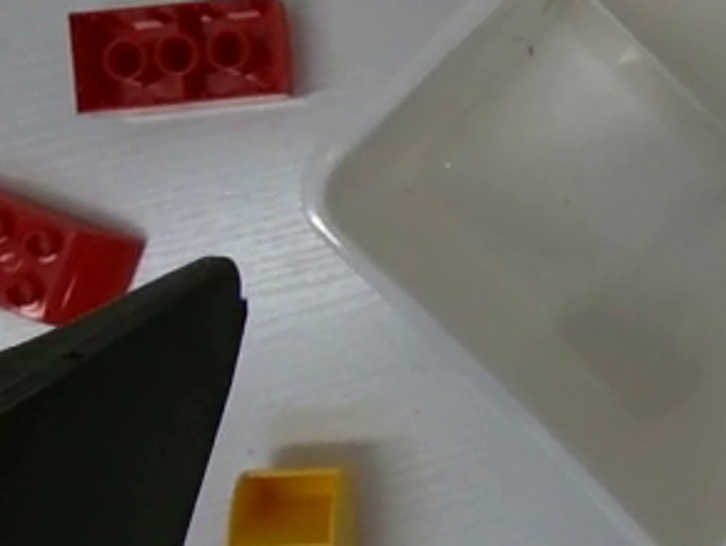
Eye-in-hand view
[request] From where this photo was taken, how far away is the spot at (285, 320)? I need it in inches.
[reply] 13.4 inches
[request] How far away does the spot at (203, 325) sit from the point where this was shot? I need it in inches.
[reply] 5.7 inches
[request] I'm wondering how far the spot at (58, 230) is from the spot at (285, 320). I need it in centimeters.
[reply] 7.6 centimeters
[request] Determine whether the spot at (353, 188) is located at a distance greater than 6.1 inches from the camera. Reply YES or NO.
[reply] YES
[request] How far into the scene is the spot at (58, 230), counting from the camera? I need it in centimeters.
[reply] 32.9 centimeters
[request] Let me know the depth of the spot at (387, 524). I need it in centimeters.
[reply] 34.2 centimeters
